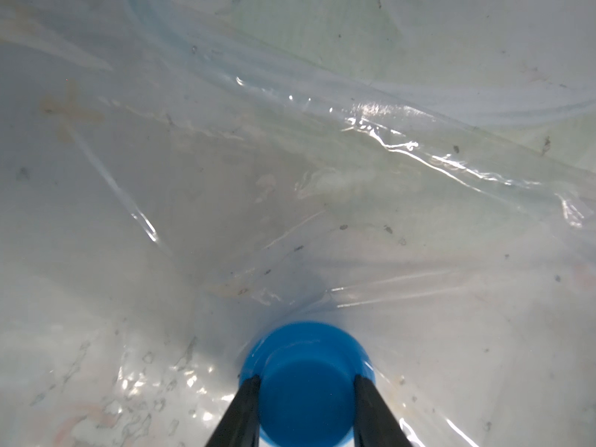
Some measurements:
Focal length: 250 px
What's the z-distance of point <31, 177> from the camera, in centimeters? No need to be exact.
11 cm
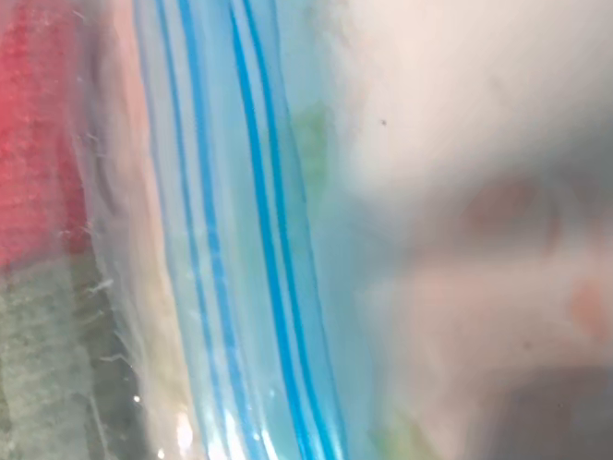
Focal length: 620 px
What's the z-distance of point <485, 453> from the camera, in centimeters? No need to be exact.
11 cm
